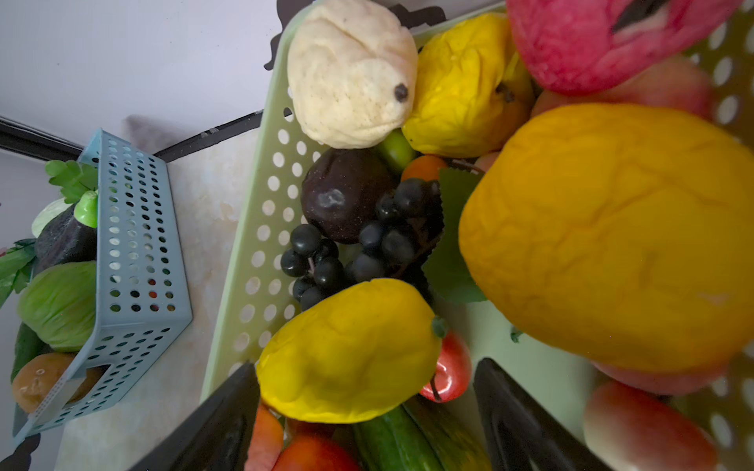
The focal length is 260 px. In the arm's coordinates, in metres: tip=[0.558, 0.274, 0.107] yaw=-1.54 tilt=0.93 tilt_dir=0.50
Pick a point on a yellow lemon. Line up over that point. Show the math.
Yellow lemon: at (352, 357)
Going straight down, the gripper lands at: (363, 374)
Gap right in the picture: about 0.000 m
Gap up in the picture: about 0.006 m
Picture right, in the arm's axes = (cos(yaw), sin(yaw)) = (cos(-1.54), sin(-1.54)) = (0.031, -1.000)
Picture up, in the arm's axes = (-sin(yaw), cos(yaw)) = (1.000, 0.031)
Move = gap right * picture right + gap up * picture up = 0.000 * (0.031, -1.000) + 0.006 * (1.000, 0.031) = (0.006, 0.000) m
Goal = tip + move = (0.558, 0.274) + (0.006, 0.000) = (0.564, 0.274) m
Distance to move = sqrt(0.006^2 + 0.000^2) = 0.006 m
Lined up to begin with (within 0.02 m)? 0.006 < 0.02, so yes
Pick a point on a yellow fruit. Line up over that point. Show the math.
Yellow fruit: at (606, 232)
Going straight down, the gripper lands at: (363, 374)
Gap right in the picture: about 0.073 m
Gap up in the picture: about 0.034 m
Picture right, in the arm's axes = (cos(yaw), sin(yaw)) = (cos(-1.54), sin(-1.54)) = (0.031, -1.000)
Picture up, in the arm's axes = (-sin(yaw), cos(yaw)) = (1.000, 0.031)
Move = gap right * picture right + gap up * picture up = 0.073 * (0.031, -1.000) + 0.034 * (1.000, 0.031) = (0.036, -0.072) m
Goal = tip + move = (0.558, 0.274) + (0.036, -0.072) = (0.594, 0.202) m
Distance to move = sqrt(0.036^2 + (-0.072)^2) = 0.080 m
Lined up to begin with (within 0.02 m)? 0.080 >= 0.02, so no
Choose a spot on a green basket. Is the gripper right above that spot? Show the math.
Green basket: at (559, 376)
Going straight down, the gripper lands at: (363, 374)
Gap right in the picture: about 0.062 m
Gap up in the picture: about -0.008 m
Picture right, in the arm's axes = (cos(yaw), sin(yaw)) = (cos(-1.54), sin(-1.54)) = (0.031, -1.000)
Picture up, in the arm's axes = (-sin(yaw), cos(yaw)) = (1.000, 0.031)
Move = gap right * picture right + gap up * picture up = 0.062 * (0.031, -1.000) + (-0.008) * (1.000, 0.031) = (-0.006, -0.062) m
Goal = tip + move = (0.558, 0.274) + (-0.006, -0.062) = (0.552, 0.212) m
Distance to move = sqrt((-0.006)^2 + (-0.062)^2) = 0.062 m
Lined up (within 0.02 m)? 0.062 >= 0.02, so no
